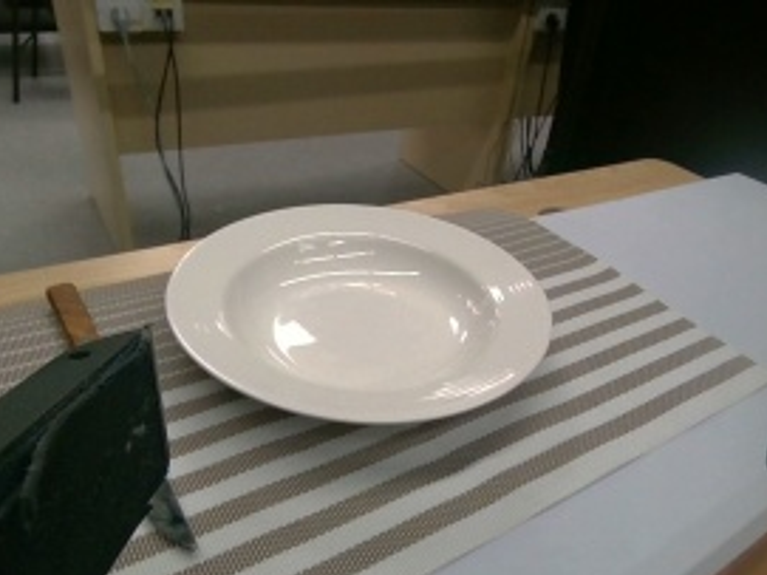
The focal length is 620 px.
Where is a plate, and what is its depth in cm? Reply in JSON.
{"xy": [358, 307], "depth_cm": 37.7}
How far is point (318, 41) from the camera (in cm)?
151.1
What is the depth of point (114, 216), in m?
1.559
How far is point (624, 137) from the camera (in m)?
1.436
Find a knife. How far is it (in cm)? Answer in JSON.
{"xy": [69, 310], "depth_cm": 34.1}
